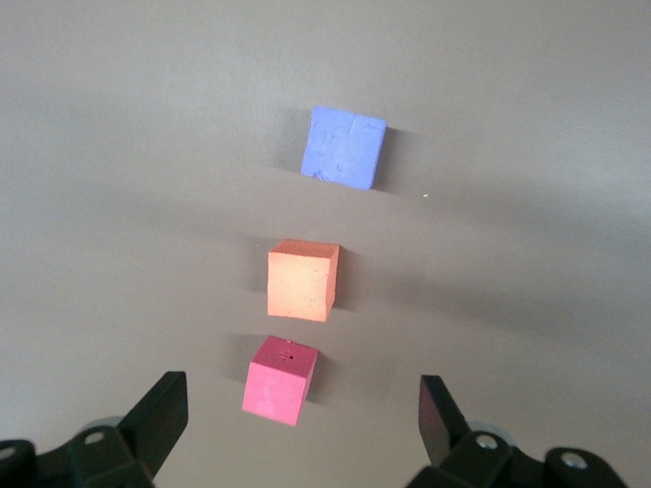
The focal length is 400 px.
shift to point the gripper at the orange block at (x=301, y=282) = left: 1.5 centimeters, up: 1.4 centimeters
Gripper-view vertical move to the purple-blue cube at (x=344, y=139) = up
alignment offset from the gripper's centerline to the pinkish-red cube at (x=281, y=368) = left: 3.8 centimeters, down: 7.9 centimeters
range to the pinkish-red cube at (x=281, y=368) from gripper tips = 24.3 centimeters
